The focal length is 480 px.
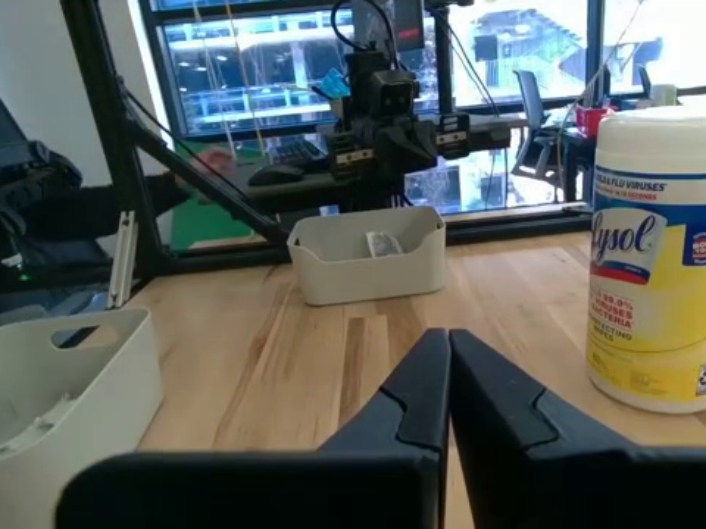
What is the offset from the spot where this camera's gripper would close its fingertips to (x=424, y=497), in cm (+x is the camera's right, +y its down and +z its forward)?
(-1.8, -0.1, -7.1)

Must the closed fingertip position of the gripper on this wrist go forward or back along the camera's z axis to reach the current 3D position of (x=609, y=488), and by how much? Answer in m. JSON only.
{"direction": "back", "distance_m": 0.072}

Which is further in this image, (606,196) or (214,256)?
(214,256)

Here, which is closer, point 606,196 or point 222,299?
point 606,196

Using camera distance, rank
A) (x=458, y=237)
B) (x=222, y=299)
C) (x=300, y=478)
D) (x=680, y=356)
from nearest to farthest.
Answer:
(x=300, y=478), (x=680, y=356), (x=222, y=299), (x=458, y=237)

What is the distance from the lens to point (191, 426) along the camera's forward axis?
406 millimetres

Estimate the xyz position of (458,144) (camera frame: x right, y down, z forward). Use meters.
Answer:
(0.135, -0.153, 0.598)

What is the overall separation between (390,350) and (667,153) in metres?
0.30

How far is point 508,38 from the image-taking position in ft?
10.83

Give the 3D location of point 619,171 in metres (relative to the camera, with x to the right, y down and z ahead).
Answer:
(0.177, -0.062, 0.297)

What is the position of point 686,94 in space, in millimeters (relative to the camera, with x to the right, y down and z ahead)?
(2416, -1238, 3180)

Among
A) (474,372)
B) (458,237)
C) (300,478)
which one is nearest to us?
(300,478)

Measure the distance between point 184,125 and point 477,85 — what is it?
2.18m

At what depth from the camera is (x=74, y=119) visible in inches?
124.61

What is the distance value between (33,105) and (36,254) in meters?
2.85

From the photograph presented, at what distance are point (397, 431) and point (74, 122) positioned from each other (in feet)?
12.06

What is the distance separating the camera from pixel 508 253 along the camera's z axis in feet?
2.25

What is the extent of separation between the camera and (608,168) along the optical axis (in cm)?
30.7

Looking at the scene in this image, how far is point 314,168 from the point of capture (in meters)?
1.14

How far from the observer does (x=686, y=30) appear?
3063 mm

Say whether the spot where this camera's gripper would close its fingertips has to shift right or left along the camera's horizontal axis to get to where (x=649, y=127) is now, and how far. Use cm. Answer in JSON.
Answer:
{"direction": "right", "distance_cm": 16.1}

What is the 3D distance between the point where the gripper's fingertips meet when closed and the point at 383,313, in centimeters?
45.2

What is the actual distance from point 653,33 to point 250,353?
3.81 metres

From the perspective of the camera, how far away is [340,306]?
0.59 m

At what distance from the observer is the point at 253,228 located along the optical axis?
2.480ft

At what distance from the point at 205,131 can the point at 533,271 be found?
3483mm

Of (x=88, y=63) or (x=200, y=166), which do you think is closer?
(x=88, y=63)
